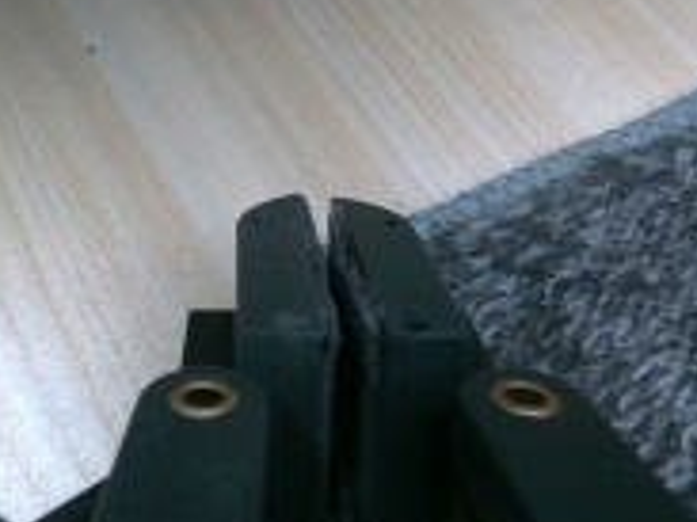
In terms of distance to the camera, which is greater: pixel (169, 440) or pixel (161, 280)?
pixel (161, 280)
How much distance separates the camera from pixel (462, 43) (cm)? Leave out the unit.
13.5
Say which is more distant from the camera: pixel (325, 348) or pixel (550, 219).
pixel (550, 219)
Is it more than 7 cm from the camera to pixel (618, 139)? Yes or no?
Yes
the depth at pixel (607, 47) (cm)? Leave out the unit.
13.7
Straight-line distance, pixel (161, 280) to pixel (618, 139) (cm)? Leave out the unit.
7.2
